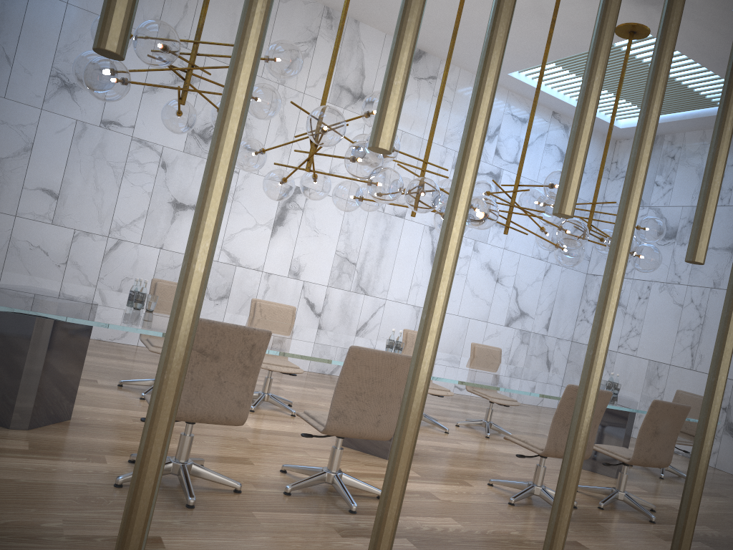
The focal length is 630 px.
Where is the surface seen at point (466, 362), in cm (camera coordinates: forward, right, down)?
(657, 103, 90)

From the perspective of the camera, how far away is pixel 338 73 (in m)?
8.88

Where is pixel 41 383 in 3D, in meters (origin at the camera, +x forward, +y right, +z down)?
(4.01, -2.05, 0.68)

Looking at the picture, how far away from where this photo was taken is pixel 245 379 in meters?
3.55

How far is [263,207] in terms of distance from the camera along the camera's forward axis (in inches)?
337

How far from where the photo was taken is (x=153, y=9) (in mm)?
7678

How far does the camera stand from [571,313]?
11.4m

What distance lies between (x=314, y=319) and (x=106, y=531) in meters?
6.20

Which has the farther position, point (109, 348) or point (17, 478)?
point (109, 348)

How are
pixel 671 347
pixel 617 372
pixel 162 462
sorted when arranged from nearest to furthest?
1. pixel 162 462
2. pixel 671 347
3. pixel 617 372

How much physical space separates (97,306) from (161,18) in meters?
4.94

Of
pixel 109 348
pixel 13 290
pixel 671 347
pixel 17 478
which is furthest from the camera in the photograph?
pixel 671 347

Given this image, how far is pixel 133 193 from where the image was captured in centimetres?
776

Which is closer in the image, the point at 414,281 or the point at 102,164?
the point at 102,164

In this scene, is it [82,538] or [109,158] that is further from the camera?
[109,158]

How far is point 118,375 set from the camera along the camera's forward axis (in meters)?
6.07

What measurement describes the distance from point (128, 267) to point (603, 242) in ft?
18.4

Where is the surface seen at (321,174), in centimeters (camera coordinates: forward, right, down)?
(555, -39, -88)

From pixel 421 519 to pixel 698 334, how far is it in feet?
23.4

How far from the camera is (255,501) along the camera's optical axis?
12.0 feet

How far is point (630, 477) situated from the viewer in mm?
6849

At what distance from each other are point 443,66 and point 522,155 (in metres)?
4.16

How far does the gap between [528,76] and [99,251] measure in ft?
22.1
